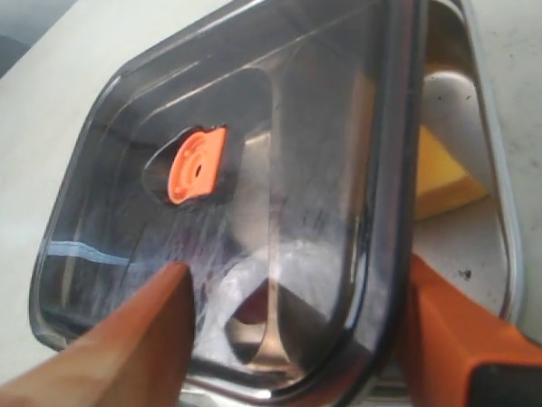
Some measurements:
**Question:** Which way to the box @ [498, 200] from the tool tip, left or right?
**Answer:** The box @ [498, 200]? right.

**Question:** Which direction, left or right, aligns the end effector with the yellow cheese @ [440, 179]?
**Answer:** That's right.

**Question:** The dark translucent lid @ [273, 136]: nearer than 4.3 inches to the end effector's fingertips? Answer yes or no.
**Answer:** yes

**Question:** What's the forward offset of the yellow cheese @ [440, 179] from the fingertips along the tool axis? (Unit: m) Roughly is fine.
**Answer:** 0.05 meters.

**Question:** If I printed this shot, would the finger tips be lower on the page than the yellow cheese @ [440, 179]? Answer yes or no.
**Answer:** Yes.

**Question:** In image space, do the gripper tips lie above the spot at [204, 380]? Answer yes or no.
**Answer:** Yes.

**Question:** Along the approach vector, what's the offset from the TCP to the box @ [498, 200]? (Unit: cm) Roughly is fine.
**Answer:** 6 centimeters in the pointing direction.

